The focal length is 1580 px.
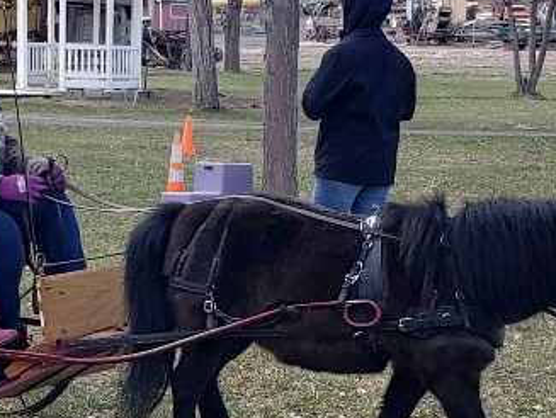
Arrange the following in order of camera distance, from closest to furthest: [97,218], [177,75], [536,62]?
1. [97,218]
2. [536,62]
3. [177,75]

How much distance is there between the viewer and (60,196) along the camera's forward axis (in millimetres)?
6629

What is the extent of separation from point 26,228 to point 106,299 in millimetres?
498

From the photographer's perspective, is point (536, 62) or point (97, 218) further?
point (536, 62)

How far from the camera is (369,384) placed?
809cm

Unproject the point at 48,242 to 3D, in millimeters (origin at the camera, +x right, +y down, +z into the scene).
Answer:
(-982, 142, 6707)

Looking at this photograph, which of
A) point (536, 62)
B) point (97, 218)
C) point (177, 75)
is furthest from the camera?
point (177, 75)

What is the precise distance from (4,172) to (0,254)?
19.8 inches

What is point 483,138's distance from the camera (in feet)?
76.8

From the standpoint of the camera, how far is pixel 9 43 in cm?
574

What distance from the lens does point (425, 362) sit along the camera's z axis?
5.88 meters

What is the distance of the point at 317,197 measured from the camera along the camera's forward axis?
27.3ft

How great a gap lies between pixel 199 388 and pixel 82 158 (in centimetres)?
1285

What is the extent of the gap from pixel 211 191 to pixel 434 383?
336 centimetres

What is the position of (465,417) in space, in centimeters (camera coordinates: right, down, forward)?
(69, 77, 586)

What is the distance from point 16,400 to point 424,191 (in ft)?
31.0

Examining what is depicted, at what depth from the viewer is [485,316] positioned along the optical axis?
5.84 m

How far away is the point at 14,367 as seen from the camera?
619 cm

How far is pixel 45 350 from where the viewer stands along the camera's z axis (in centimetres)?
621

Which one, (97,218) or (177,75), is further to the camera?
(177,75)

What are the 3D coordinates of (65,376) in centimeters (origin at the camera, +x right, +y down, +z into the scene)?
(-85, 67, 627)

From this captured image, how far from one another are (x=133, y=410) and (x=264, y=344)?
60 cm
